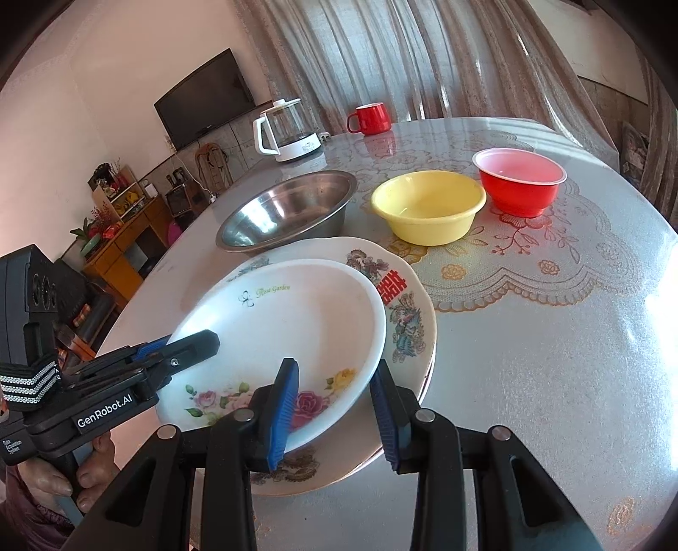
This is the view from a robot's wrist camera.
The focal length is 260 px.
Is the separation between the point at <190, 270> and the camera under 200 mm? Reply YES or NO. NO
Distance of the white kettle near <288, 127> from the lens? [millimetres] around 574 mm
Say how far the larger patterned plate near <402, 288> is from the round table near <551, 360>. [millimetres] around 116 mm
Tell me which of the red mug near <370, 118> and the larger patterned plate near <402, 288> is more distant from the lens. the red mug
